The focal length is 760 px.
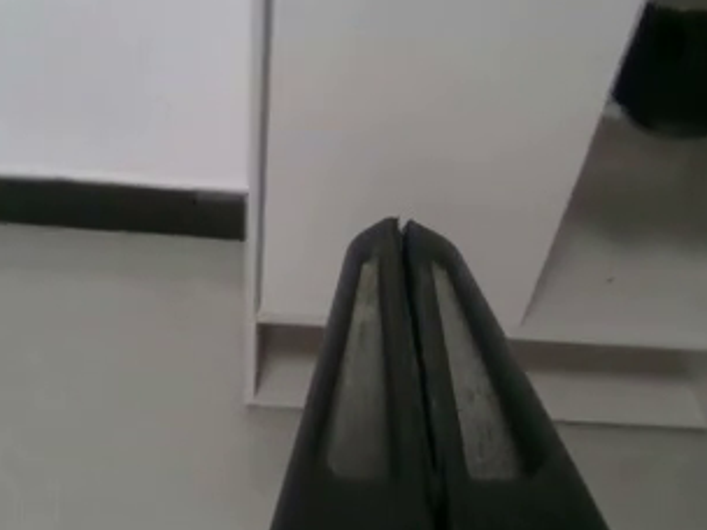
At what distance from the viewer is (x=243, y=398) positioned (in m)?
0.744

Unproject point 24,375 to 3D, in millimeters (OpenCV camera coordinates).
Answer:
(-321, 108, 737)

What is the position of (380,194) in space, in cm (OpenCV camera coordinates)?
(2.0, -5.1, 55.4)

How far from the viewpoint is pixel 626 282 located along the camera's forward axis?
73.8cm

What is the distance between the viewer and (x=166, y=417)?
2.364 ft

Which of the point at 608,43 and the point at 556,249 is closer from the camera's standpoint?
the point at 608,43

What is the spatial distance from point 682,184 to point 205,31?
53.2 cm

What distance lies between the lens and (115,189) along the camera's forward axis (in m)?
0.851

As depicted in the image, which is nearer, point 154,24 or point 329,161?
point 329,161

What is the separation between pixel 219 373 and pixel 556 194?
1.254 feet

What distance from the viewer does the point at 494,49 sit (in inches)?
18.99

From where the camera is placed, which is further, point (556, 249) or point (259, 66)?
point (556, 249)

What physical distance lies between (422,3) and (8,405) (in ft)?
1.738

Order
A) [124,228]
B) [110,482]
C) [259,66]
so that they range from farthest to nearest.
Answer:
[124,228] > [110,482] > [259,66]

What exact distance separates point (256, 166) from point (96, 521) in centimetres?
34.4

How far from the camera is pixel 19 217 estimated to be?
0.873 m

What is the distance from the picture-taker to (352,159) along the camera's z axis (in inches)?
20.90

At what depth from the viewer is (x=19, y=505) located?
0.643 meters

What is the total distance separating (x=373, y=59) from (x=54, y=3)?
39.7cm

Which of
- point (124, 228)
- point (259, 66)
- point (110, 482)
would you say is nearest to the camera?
point (259, 66)

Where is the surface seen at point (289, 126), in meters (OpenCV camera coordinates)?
(-0.042, -0.092, 0.508)

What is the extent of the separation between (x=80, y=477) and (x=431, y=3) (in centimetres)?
49.5

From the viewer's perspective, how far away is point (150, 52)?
0.752 m
